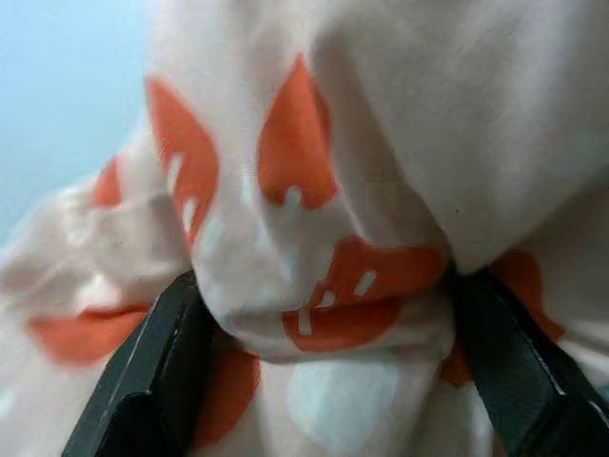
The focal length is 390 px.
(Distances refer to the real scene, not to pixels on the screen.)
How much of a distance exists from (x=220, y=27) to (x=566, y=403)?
0.088 metres

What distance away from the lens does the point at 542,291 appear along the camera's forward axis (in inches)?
3.33

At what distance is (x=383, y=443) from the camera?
78 millimetres

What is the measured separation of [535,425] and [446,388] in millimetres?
23

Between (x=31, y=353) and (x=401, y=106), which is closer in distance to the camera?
(x=401, y=106)

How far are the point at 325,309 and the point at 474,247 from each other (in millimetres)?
34

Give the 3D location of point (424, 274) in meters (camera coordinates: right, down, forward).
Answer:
(0.026, 0.011, 0.082)

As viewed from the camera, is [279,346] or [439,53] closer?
[439,53]

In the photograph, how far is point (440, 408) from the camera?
0.089m

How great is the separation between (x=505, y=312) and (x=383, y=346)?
0.026 metres

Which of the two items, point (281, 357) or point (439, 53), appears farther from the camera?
point (281, 357)

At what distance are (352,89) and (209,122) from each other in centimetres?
2.7

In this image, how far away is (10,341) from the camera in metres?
0.101

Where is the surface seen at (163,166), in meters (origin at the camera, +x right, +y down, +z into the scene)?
(-0.029, -0.011, 0.078)

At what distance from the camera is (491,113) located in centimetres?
6.0

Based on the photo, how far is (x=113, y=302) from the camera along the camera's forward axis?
0.318ft

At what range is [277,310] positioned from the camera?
81mm

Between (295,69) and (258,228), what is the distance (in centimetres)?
2.9

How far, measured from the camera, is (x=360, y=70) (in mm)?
59

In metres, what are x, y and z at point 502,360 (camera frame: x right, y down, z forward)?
(0.042, 0.029, 0.081)

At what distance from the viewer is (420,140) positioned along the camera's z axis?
63 mm
